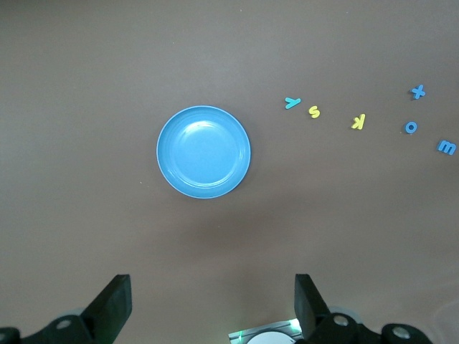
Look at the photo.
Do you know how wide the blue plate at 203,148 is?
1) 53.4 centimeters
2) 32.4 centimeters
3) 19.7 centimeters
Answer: 3
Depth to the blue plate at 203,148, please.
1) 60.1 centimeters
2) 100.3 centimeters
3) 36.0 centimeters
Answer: 1
